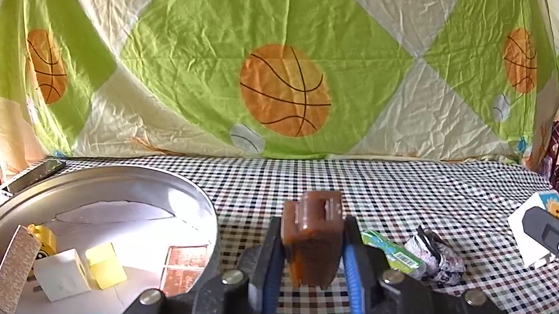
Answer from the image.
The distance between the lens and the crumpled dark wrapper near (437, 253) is 22.2 centimeters.
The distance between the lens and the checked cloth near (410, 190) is 41.8 centimeters.
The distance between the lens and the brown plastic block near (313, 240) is 10.4 centimeters.
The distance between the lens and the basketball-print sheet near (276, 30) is 40.5 centimeters.
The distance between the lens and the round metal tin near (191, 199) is 25.5 centimeters.
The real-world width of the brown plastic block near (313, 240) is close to 2.4 centimeters.
